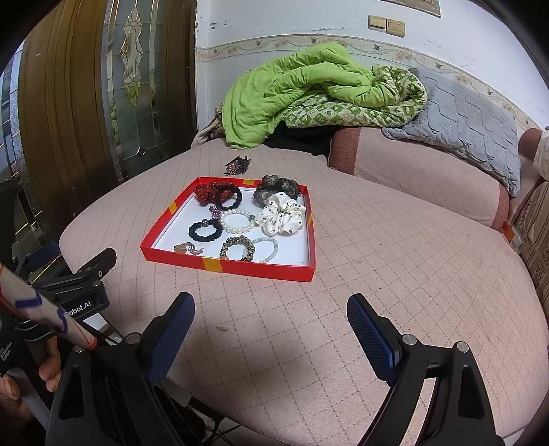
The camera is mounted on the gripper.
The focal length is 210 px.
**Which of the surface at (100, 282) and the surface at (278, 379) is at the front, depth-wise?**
The surface at (100, 282)

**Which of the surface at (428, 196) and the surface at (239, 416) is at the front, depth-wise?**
The surface at (239, 416)

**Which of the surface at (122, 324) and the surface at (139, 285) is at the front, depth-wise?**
The surface at (122, 324)

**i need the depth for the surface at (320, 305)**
10.3 in

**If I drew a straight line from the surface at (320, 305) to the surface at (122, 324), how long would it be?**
10.9 in

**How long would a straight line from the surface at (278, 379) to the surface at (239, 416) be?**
2.3 in

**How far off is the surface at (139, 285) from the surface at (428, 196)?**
33.1 in

